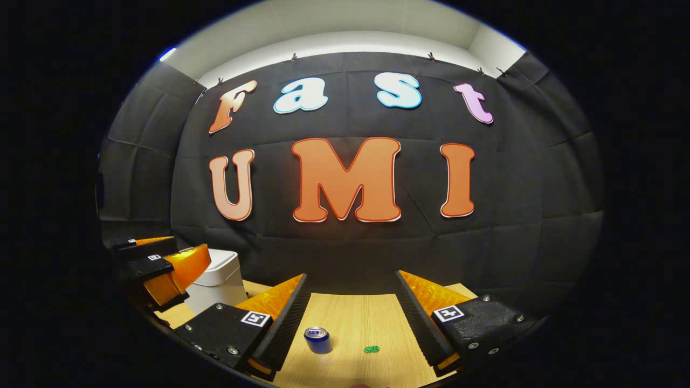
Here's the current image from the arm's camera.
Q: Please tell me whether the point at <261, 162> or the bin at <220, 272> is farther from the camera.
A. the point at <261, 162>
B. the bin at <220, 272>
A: A
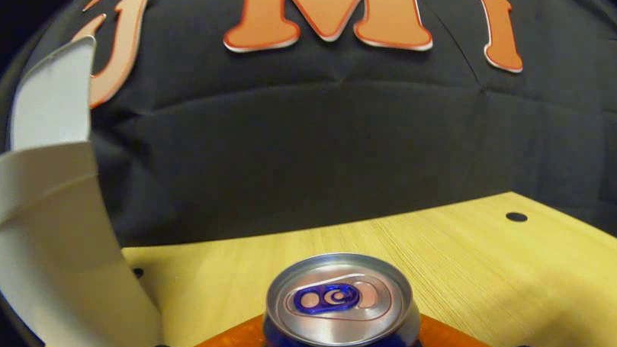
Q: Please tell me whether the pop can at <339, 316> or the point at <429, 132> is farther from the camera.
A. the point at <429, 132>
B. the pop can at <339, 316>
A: A
